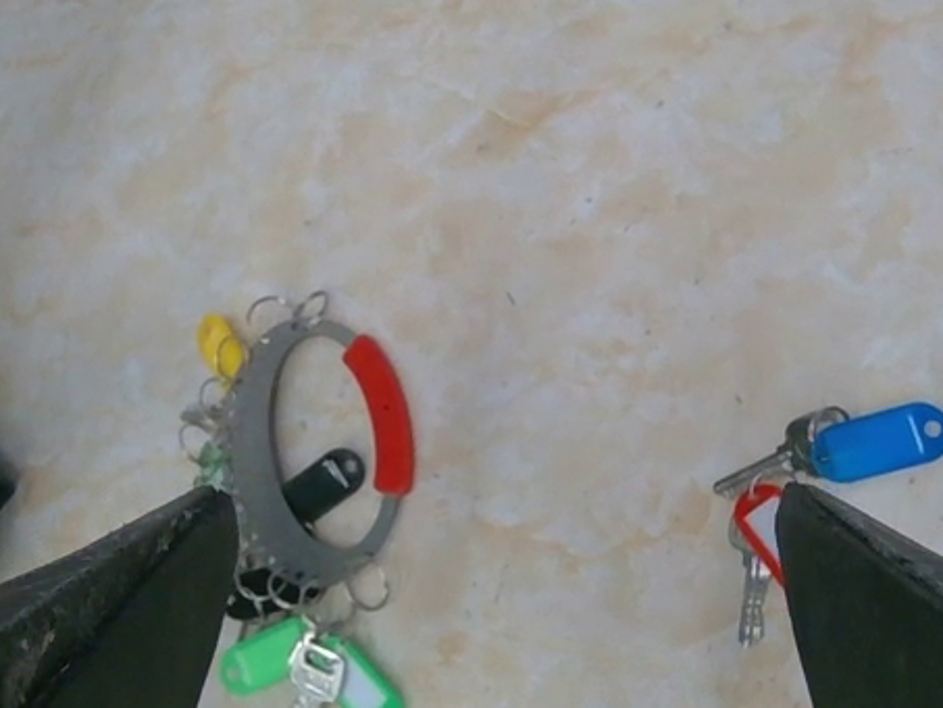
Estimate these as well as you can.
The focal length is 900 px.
### What's the camera's distance to the green key at (257, 663) in metres? Leave out the unit.
0.384

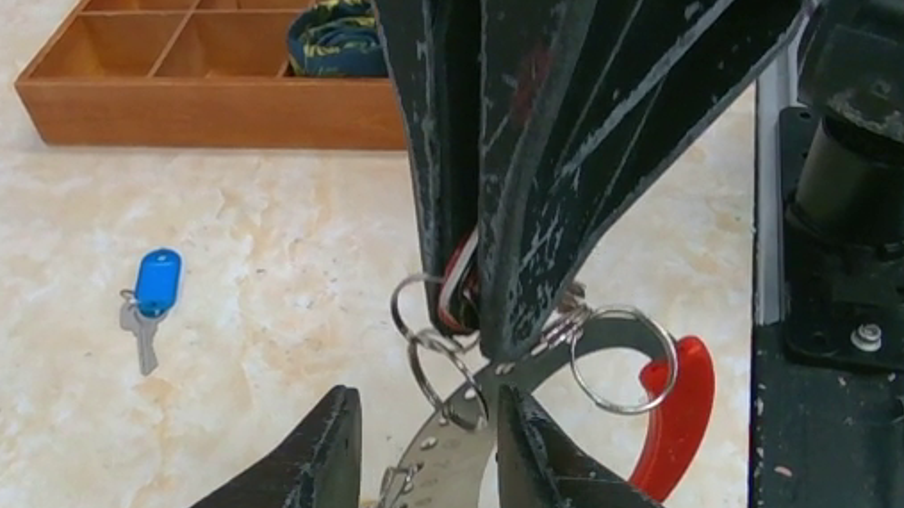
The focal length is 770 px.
### What's the camera's distance to the blue key in metres? Leave out the unit.
0.419

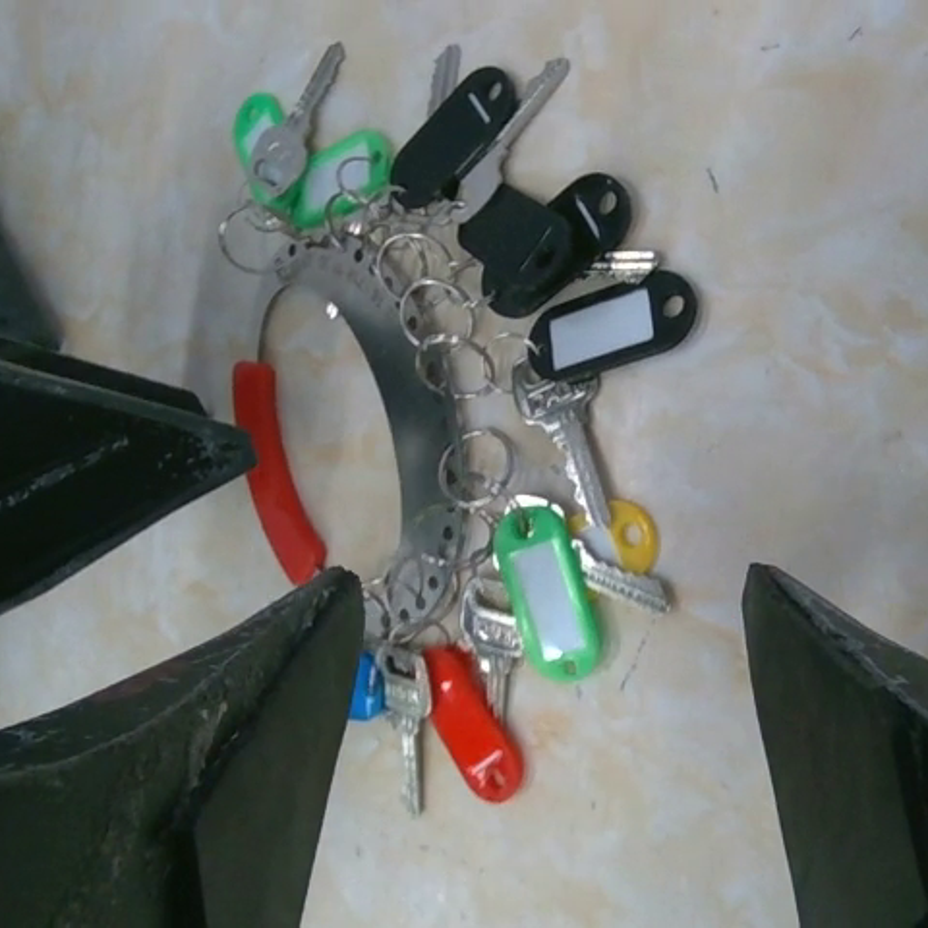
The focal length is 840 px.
### What's the camera's distance to the green-tagged key at (532, 550) in metres? Leave out the unit.
0.225

